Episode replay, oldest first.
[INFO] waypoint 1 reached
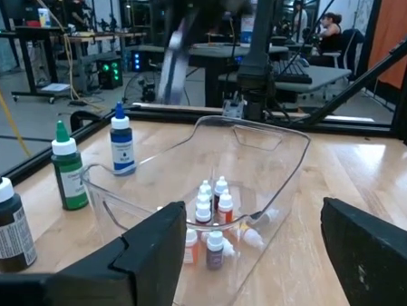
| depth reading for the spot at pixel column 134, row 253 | 6.8 centimetres |
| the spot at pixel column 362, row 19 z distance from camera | 330.0 centimetres |
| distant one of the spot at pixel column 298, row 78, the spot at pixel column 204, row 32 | the spot at pixel column 298, row 78 |
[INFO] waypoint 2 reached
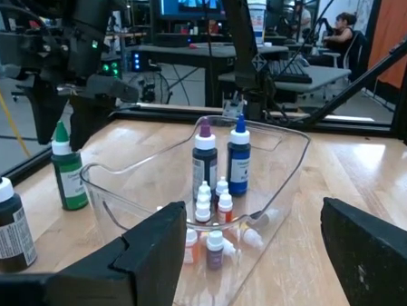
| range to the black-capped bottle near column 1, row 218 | 28.5 centimetres |
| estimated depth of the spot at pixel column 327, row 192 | 45.1 centimetres |
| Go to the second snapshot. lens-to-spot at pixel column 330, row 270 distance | 30.1 centimetres |
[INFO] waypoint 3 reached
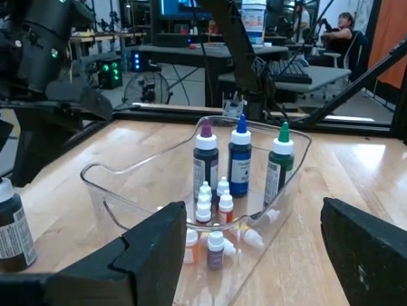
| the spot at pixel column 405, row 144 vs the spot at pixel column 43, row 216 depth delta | 24.6 centimetres |
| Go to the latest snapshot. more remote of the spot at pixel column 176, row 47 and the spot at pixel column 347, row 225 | the spot at pixel column 176, row 47 |
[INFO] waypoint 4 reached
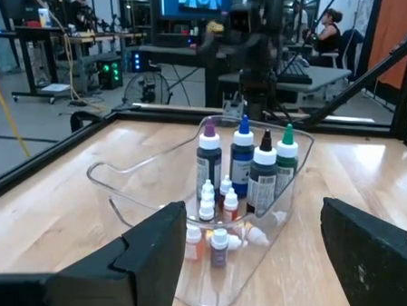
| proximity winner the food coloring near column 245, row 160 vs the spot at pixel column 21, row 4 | the food coloring near column 245, row 160 |
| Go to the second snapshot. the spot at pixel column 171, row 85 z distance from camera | 284.2 centimetres |
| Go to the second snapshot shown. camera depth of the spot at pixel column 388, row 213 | 39.6 centimetres |
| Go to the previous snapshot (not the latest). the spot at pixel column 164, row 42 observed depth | 142.7 centimetres |
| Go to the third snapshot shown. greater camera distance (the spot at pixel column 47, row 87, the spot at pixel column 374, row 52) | the spot at pixel column 374, row 52 |
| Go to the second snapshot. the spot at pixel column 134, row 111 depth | 80.3 centimetres |
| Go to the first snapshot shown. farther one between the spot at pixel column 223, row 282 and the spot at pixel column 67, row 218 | the spot at pixel column 67, row 218 |
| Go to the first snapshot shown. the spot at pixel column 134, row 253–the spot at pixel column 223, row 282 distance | 24.9 centimetres |
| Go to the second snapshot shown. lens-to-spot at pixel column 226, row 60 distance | 108.6 centimetres |
